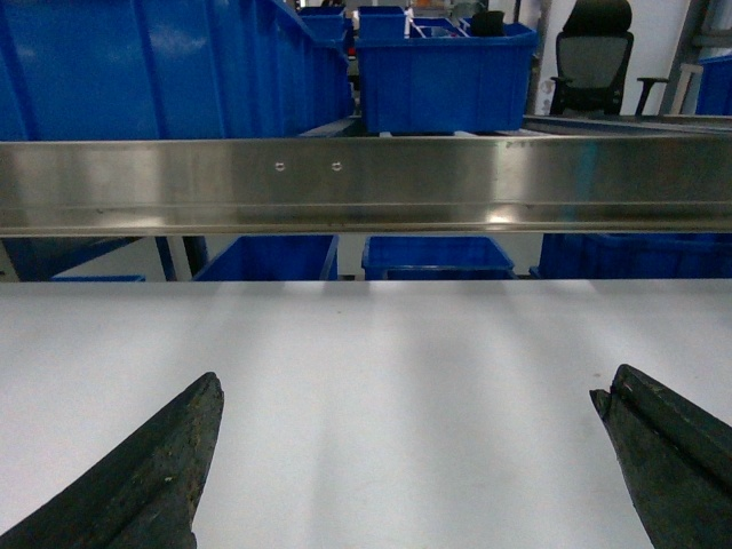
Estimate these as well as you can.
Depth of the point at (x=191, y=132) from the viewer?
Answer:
Looks like 462 millimetres.
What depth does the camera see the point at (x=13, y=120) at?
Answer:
Around 450 millimetres.
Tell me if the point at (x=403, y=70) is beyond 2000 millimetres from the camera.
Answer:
Nope.
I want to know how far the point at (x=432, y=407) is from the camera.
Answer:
Its depth is about 386 millimetres.
